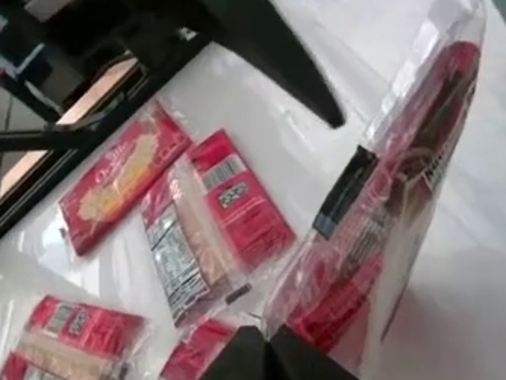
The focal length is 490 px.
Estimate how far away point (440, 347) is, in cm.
23.3
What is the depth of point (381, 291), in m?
0.128
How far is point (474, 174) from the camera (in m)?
0.265
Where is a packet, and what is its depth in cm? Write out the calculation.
Position in the image: (121, 174)
Endpoints: (68, 234), (172, 120)
Apparent size = sqrt((172 - 68)^2 + (234 - 120)^2) = 154 px
Physical size: about 16.0 cm
Distance = focal length * physical size / apparent size = 490 * 16.0 / 154 = 50.9 cm
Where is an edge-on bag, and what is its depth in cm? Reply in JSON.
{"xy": [344, 277], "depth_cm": 11.8}
